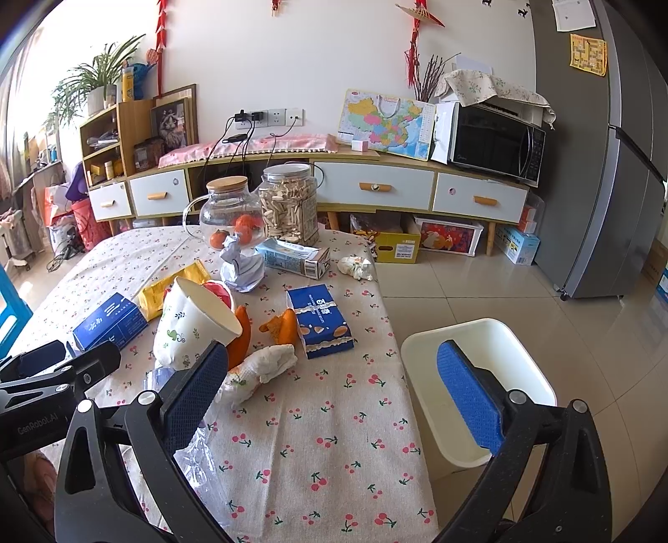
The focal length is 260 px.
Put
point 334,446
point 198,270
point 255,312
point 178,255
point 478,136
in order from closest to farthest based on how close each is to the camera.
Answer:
point 334,446 < point 255,312 < point 198,270 < point 178,255 < point 478,136

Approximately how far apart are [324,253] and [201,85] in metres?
1.253

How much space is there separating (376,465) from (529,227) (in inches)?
52.34

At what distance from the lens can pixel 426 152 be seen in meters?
0.988

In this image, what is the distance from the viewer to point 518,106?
2.320 feet

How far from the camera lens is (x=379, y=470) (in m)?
0.176

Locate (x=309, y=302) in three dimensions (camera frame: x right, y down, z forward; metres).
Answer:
(-0.031, 0.038, 0.332)

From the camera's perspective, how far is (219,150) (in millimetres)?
920

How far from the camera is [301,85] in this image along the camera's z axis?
0.963m

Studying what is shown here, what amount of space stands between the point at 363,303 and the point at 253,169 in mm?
947

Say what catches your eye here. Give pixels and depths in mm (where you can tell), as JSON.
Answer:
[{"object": "white bin", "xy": [516, 363], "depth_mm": 344}, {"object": "fridge", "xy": [618, 166]}, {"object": "crumpled tissue", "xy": [263, 364], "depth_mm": 229}, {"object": "flattened carton", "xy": [292, 256], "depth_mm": 395}, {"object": "microwave", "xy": [497, 141], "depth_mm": 767}, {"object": "small blue box", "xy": [322, 322], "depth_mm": 303}]

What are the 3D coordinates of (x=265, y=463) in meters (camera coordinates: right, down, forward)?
(-0.060, 0.167, 0.173)

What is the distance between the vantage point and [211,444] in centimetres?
18.1

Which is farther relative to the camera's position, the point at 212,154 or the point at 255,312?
the point at 212,154

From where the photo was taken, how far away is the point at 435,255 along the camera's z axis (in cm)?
111.3

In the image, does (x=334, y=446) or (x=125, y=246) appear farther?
(x=125, y=246)

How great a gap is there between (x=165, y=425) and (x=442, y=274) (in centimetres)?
106.1

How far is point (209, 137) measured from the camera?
1.095m
